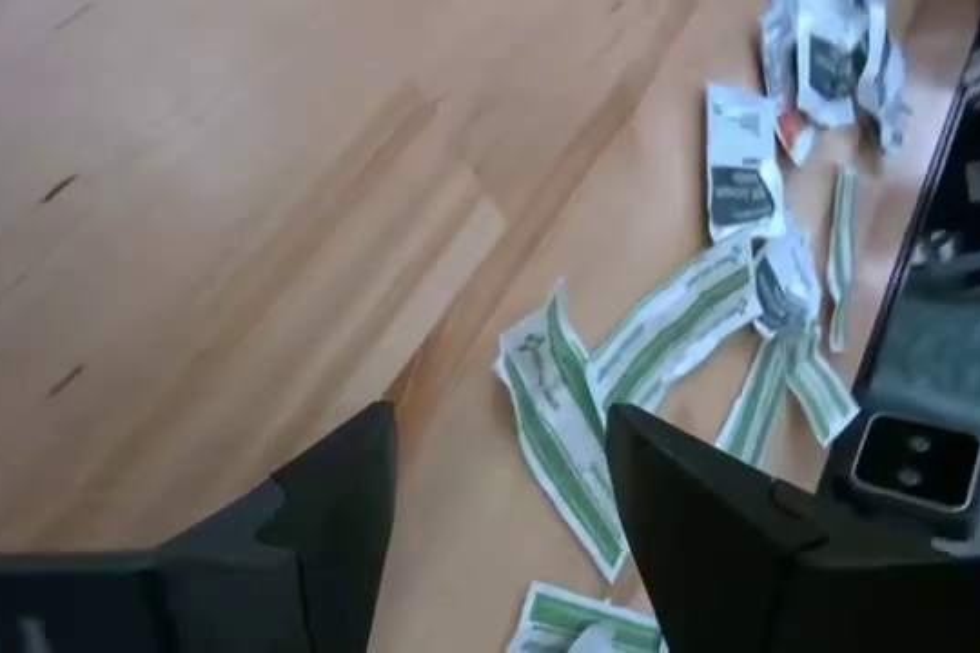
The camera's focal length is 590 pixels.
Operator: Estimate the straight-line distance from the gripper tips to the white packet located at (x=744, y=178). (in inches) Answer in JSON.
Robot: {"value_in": 5.9}
